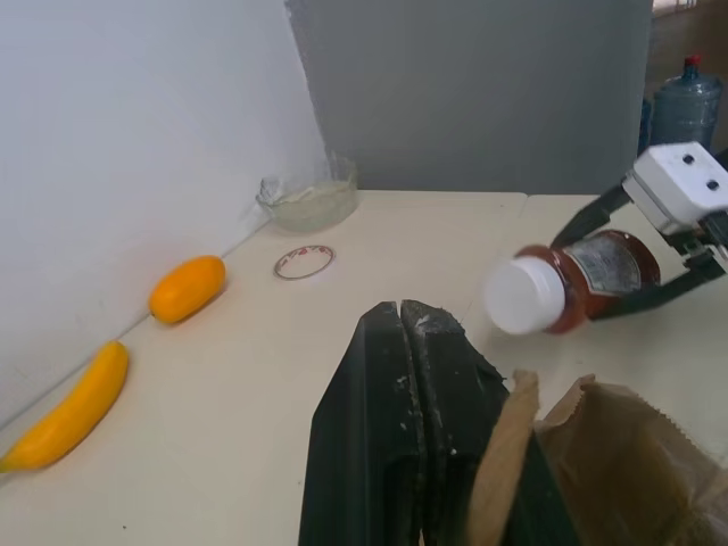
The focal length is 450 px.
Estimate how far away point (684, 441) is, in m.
0.142
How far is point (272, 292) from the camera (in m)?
0.557
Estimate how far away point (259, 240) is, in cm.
69.1
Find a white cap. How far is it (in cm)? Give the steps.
Location: (524, 289)
Edges: (485, 295), (564, 295)
Size in pixels = 564 - 485 = 79 px
Real size ~ 5.1 cm
Distance = focal length * real size / size in pixels = 450 * 5.1 / 79 = 29.1 cm
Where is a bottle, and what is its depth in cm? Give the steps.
Location: (549, 289)
Edges: (551, 248), (589, 317)
Size in pixels = sqrt((589 - 551)**2 + (317 - 248)**2) = 79 px
Real size ~ 5.3 cm
Distance = focal length * real size / size in pixels = 450 * 5.3 / 79 = 30.2 cm
